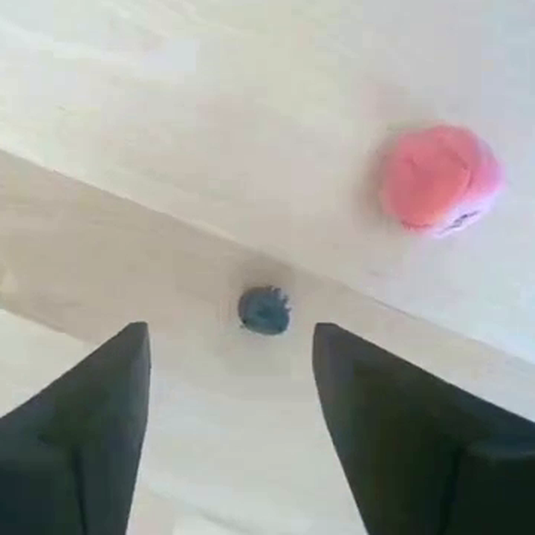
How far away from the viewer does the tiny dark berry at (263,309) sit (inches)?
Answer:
Around 6.0 inches
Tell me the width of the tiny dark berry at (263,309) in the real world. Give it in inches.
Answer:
Around 0.6 inches
